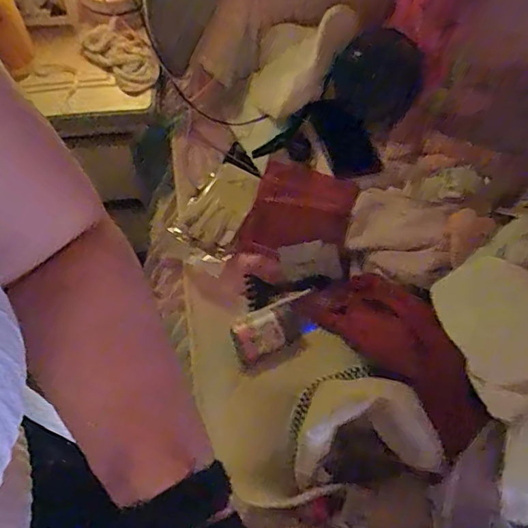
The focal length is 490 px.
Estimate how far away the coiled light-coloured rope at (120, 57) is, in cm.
81.3
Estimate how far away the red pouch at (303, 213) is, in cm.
71.8
